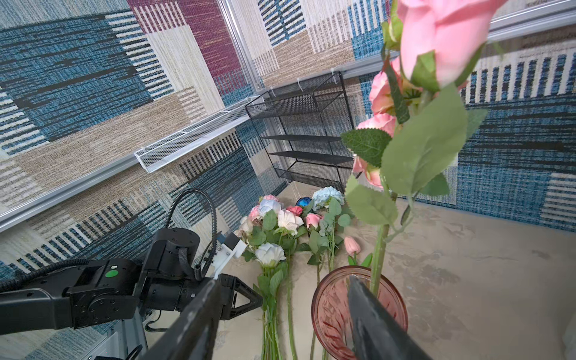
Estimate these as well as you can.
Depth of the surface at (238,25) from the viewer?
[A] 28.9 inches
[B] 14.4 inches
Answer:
A
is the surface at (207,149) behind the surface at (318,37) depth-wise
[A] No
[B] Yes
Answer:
B
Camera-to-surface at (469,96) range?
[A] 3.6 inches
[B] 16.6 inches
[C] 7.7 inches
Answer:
B
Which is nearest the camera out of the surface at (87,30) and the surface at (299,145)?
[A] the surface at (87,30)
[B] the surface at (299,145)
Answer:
A
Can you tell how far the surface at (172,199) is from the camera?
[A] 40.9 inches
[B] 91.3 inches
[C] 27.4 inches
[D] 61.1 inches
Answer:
C
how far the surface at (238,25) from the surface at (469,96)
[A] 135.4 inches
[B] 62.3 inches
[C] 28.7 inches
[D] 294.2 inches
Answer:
C
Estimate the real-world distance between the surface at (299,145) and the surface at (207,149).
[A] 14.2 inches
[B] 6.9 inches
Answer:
A
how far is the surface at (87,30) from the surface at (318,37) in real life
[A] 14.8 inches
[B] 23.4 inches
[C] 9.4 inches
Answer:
B
